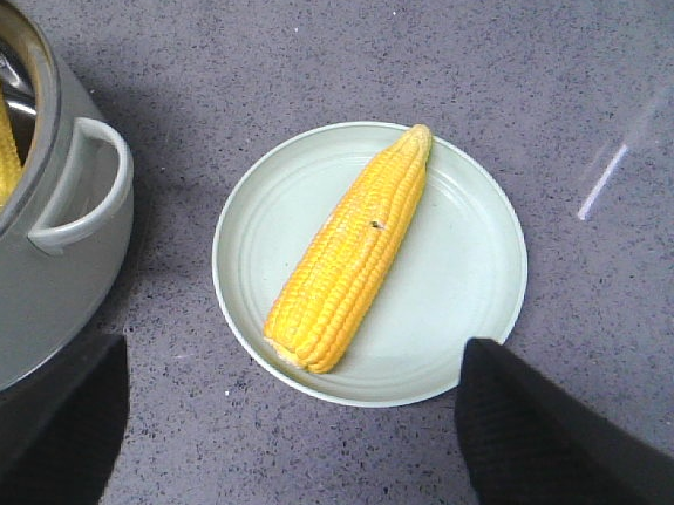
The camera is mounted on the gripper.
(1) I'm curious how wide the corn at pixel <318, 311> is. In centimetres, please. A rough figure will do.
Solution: 5 centimetres.
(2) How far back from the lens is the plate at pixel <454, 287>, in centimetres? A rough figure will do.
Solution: 37 centimetres.
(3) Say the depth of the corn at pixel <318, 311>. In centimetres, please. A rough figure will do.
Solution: 33 centimetres.
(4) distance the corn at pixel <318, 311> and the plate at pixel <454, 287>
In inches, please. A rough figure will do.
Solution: 4 inches.
